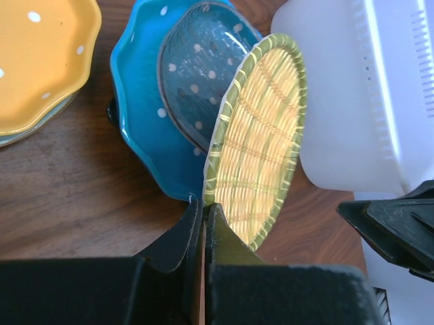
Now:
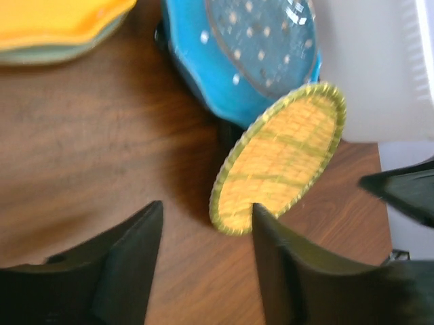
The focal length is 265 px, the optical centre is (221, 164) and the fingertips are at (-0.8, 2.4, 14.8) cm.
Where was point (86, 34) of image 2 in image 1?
[27, 122]
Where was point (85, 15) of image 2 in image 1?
[28, 98]
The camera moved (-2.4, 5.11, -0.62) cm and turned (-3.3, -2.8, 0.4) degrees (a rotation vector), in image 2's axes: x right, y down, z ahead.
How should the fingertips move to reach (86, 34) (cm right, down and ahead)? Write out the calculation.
In image 1: (27, 122)
Lens distortion: small
With the camera's turn undone = (27, 122) rotated by (3.3, 2.8, -0.4) degrees = (44, 109)
Parallax in y = 109 − 34 = 75 px
Pixels from centre = 109 − 164 = -55 px
Depth = (focal length × move down − pixels from centre × move ahead) / parallax = (265 × 5.11 − (-55) × (-0.62)) / 75 = (1354.15 − 34.1) / 75 = 1320.05 / 75 = 17.6 cm
Right of the camera ≈ -9.1 cm
Down from the camera ≈ -8.8 cm
From the fingertips = (right, down, depth) − fingertips = (-9.1, -8.8, 17.6) − (-0.8, 2.4, 14.8) = (-8.3, -11.2, 2.8) cm
Is that point where the fingertips would close? no
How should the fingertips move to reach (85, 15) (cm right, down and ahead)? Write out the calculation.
In image 1: (28, 98)
Lens distortion: small
With the camera's turn undone = (28, 98) rotated by (3.3, 2.8, -0.4) degrees = (44, 85)
Parallax in y = 85 − 15 = 70 px
Pixels from centre = 85 − 164 = -79 px
Depth = (focal length × move down − pixels from centre × move ahead) / parallax = (265 × 5.11 − (-79) × (-0.62)) / 70 = (1354.15 − 48.98) / 70 = 1305.17 / 70 = 18.6 cm
Right of the camera ≈ -9.7 cm
Down from the camera ≈ -10.7 cm
From the fingertips = (right, down, depth) − fingertips = (-9.7, -10.7, 18.6) − (-0.8, 2.4, 14.8) = (-8.9, -13.1, 3.8) cm
Is that point where the fingertips would close? no
